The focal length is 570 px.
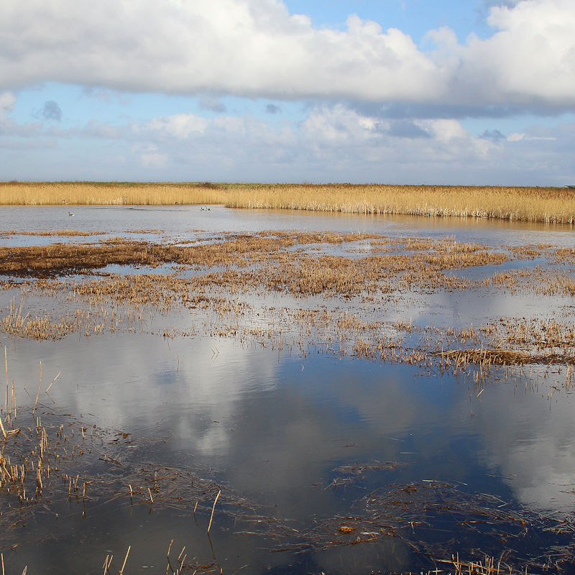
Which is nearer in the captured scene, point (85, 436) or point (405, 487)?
point (405, 487)

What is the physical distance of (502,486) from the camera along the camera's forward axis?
4.88 meters

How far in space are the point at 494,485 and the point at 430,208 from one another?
122ft

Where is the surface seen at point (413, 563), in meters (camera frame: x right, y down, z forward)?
(0.87, 1.90, 3.91)

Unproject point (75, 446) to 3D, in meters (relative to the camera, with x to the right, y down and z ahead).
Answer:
(-2.04, 1.53, 5.45)

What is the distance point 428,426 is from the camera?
20.0ft

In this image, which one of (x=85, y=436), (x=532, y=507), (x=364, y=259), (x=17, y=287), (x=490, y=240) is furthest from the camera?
(x=490, y=240)

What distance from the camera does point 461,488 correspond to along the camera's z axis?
15.8ft

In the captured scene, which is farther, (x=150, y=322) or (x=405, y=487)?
(x=150, y=322)

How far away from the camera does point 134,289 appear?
1319cm

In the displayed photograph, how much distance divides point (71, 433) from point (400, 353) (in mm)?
4841

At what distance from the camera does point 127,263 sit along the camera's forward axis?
17734 millimetres

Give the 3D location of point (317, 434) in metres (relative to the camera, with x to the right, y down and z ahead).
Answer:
(0.31, 1.52, 5.85)

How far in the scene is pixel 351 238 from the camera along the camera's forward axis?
2609 centimetres

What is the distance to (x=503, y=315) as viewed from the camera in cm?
1095

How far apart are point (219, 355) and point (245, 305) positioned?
337 centimetres

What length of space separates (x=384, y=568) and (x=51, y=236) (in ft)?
81.5

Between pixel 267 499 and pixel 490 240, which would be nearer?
pixel 267 499

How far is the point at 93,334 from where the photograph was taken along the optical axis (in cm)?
944

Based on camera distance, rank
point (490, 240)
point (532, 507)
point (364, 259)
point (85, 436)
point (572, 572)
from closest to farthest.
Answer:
point (572, 572)
point (532, 507)
point (85, 436)
point (364, 259)
point (490, 240)

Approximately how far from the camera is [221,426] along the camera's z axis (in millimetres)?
6004

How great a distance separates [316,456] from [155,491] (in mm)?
1529

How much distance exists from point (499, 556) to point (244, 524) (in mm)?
1847
